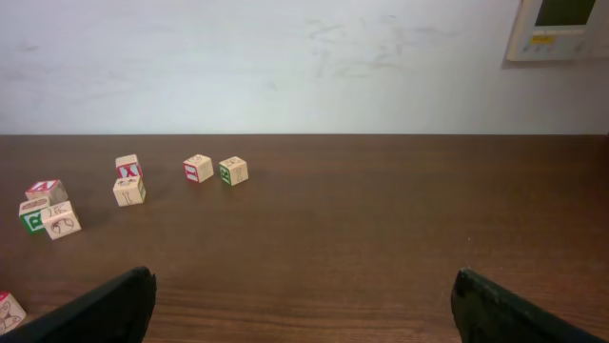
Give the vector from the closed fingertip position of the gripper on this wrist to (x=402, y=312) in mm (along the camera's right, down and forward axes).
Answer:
(90, 91, 179)

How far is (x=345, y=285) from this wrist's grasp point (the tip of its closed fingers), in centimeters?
22.3

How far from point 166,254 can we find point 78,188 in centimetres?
23.6

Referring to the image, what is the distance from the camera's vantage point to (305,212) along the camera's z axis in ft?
1.32

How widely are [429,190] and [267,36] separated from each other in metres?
0.38

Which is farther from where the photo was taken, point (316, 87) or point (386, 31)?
point (316, 87)

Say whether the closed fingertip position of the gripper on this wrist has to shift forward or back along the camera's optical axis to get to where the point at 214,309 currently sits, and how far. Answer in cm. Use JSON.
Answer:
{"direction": "forward", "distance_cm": 18.4}

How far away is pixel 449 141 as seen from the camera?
595 mm

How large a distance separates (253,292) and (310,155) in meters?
0.30

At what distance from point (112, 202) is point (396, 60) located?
51.9 cm

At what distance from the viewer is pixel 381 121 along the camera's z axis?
2.040ft

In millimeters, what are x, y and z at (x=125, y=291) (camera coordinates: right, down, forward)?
(-46, 31, 80)

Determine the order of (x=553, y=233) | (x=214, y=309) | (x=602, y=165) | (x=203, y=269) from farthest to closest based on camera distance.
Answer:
(x=602, y=165) → (x=553, y=233) → (x=203, y=269) → (x=214, y=309)

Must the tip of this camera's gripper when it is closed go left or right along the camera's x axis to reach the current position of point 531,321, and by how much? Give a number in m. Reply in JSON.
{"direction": "right", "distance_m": 0.048}

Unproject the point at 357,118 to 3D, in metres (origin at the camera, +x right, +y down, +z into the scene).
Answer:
(0.112, -0.104, 0.621)

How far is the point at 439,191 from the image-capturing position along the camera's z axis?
1.453 feet

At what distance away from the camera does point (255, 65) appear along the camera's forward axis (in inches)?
22.69

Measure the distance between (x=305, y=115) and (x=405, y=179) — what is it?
0.25 metres

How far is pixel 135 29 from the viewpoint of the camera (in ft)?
1.81

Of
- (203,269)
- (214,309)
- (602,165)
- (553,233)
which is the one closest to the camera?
(214,309)

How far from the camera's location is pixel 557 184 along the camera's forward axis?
45.6 centimetres

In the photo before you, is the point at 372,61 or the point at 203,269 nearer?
the point at 203,269

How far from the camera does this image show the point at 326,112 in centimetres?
61.8

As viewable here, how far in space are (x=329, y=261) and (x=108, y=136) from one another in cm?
55.9

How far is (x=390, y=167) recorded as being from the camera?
19.98 inches

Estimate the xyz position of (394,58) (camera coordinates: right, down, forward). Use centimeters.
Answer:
(16.9, -20.3, 56.1)

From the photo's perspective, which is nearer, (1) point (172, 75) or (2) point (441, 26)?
(2) point (441, 26)
